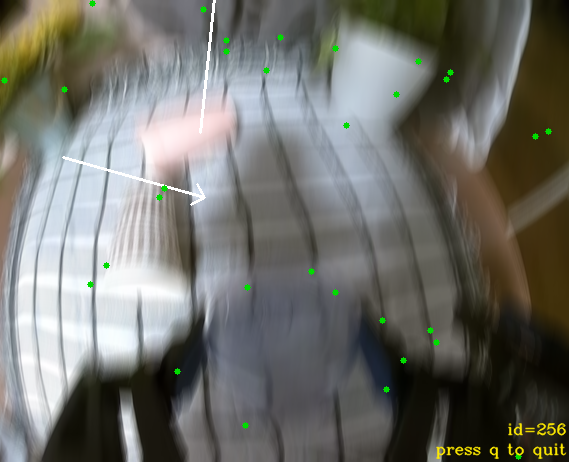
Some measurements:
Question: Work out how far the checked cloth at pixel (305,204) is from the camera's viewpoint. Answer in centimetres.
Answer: 24.9

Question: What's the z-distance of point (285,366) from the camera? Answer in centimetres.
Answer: 8.4

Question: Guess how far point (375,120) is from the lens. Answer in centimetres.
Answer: 30.2

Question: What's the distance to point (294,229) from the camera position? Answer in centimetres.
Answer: 23.5

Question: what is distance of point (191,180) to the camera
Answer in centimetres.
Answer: 24.8

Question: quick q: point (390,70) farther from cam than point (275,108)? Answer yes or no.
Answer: no

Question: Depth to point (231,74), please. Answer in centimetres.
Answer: 34.4

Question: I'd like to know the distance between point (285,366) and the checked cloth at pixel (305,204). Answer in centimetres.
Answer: 18.6

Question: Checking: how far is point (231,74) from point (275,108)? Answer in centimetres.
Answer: 12.8

